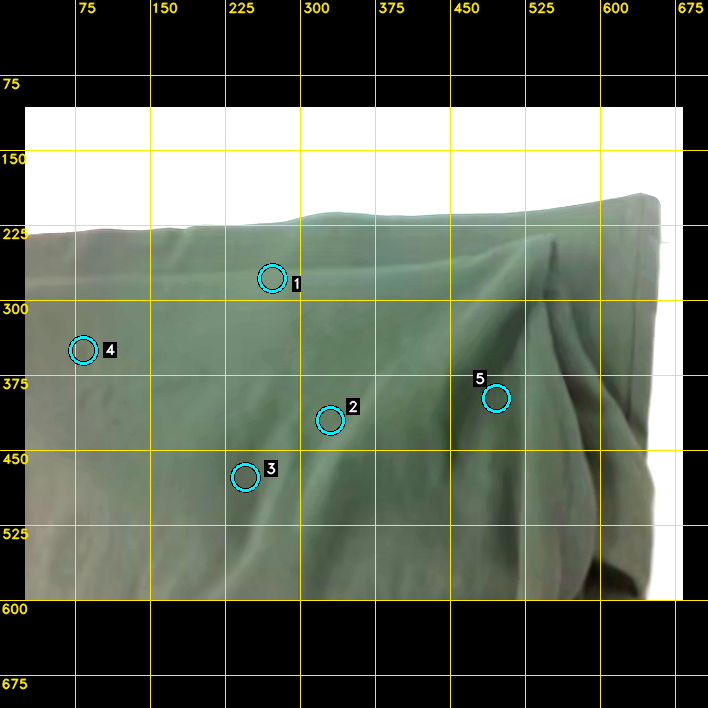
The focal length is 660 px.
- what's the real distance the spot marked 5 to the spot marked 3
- About 109 mm
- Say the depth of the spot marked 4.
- About 367 mm
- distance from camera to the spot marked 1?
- About 360 mm
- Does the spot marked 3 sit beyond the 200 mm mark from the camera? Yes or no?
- Yes
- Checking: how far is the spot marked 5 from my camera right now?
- About 260 mm
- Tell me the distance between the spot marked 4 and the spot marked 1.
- About 112 mm
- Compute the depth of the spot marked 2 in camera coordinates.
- About 281 mm
